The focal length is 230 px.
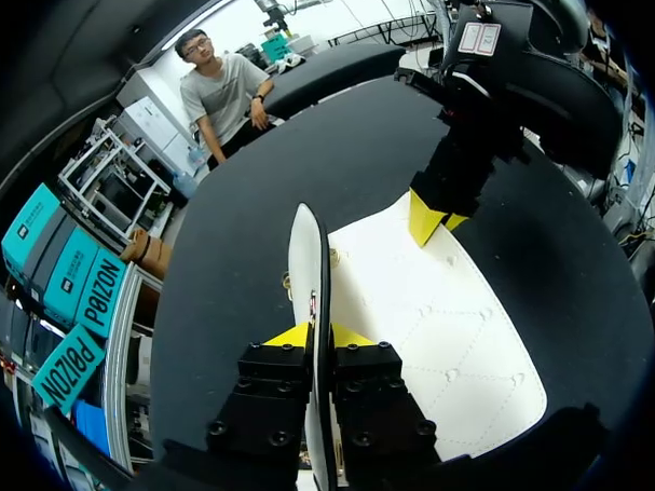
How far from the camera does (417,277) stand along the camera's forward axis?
16.6 cm

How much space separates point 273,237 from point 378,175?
0.165m

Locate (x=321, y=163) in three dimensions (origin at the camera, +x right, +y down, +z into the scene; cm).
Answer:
(-1.0, -13.6, 36.2)

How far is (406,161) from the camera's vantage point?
0.279 m

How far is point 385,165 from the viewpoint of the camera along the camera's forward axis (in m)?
0.291

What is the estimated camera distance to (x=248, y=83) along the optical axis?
1.098m

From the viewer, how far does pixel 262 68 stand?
3.363 m

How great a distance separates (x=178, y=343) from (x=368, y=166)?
39.7cm

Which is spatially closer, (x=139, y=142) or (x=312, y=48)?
(x=139, y=142)

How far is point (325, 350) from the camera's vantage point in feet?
0.328

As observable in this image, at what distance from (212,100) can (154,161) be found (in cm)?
292.3

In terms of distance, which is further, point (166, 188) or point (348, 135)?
point (166, 188)

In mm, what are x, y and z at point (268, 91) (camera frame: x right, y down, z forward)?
(-337, -896, 1075)

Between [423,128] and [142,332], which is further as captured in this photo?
[142,332]

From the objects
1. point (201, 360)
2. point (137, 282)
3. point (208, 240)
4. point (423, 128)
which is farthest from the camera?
point (137, 282)

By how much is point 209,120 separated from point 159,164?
2843mm

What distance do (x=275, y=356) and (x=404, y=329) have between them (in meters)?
0.111

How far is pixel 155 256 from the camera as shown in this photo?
0.797 meters

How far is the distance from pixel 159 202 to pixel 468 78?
13.271 ft

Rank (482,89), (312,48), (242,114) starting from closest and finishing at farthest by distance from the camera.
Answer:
(482,89) → (242,114) → (312,48)

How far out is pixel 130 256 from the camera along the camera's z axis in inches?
27.72

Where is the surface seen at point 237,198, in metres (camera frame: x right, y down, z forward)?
(-0.182, -0.097, 0.433)

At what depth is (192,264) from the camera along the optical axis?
378mm
